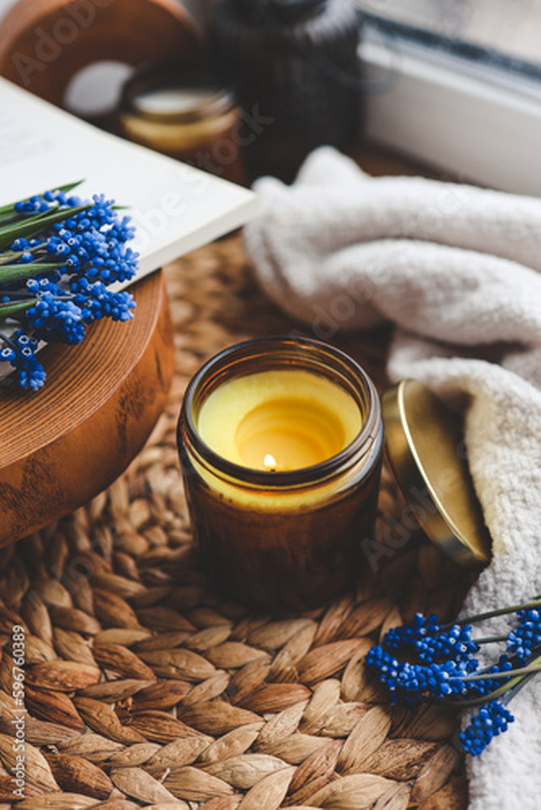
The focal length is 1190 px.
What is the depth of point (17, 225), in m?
0.455
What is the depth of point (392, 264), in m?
0.537
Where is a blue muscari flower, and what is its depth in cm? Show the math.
Pixel: (431, 640)
Opposite edges: (386, 635), (478, 647)
Apparent size = sqrt((478 - 386)^2 + (647 - 635)^2) = 93 px
Physical size ≈ 3.5 cm
Depth = focal length * physical size / apparent size = 1190 * 3.5 / 93 = 44.8 cm
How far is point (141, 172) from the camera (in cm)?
52.5
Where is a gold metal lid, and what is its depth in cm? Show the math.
Pixel: (434, 472)
Opposite edges: (400, 383), (472, 566)
Apparent size = sqrt((472 - 400)^2 + (566 - 383)^2) = 197 px
Physical size ≈ 7.8 cm
Depth = focal length * physical size / apparent size = 1190 * 7.8 / 197 = 47.1 cm
